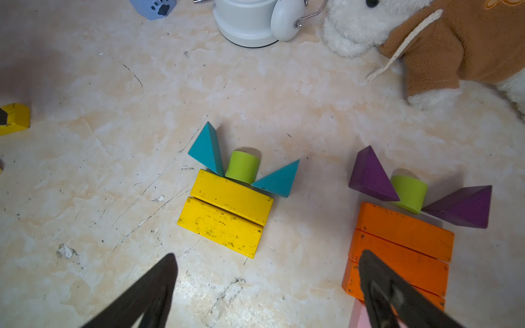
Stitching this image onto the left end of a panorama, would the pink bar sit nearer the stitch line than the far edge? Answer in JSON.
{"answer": "yes"}

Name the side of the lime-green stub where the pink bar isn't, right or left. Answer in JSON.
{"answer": "left"}

